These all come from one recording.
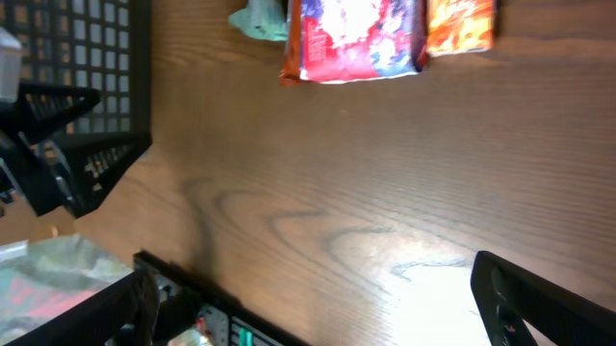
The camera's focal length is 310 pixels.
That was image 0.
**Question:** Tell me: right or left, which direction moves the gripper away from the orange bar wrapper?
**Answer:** Left

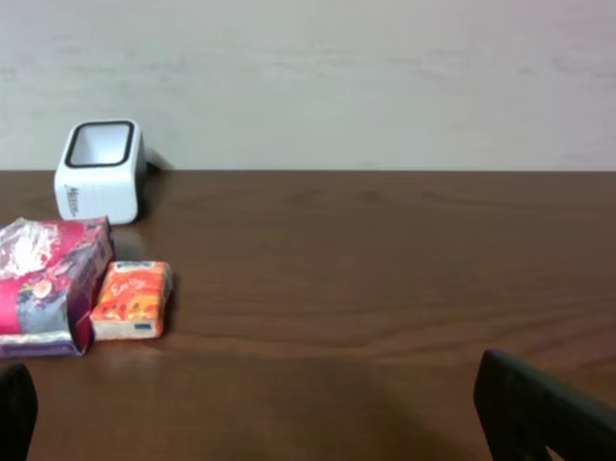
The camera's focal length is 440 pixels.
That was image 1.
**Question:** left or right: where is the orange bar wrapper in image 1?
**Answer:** Left

